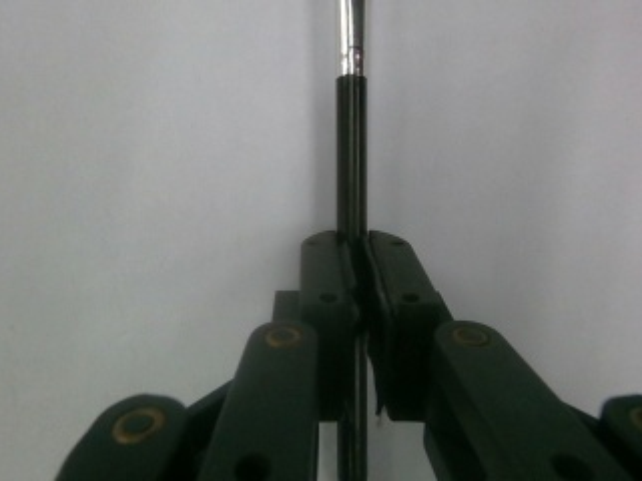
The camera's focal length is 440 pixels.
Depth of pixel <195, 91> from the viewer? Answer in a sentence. The z-distance from the camera to pixel <195, 91> is 11.0 cm.
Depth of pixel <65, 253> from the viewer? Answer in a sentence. The z-distance from the camera to pixel <65, 253> is 10.6 cm.
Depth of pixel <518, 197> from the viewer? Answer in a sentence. The z-distance from the camera to pixel <518, 197> is 11.7 cm.
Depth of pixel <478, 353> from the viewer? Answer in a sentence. The z-distance from the camera to pixel <478, 353> is 6.4 cm.
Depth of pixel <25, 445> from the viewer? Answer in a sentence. The z-distance from the camera to pixel <25, 445> is 10.4 cm.
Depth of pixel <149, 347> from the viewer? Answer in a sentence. The z-distance from the camera to pixel <149, 347> is 10.7 cm.
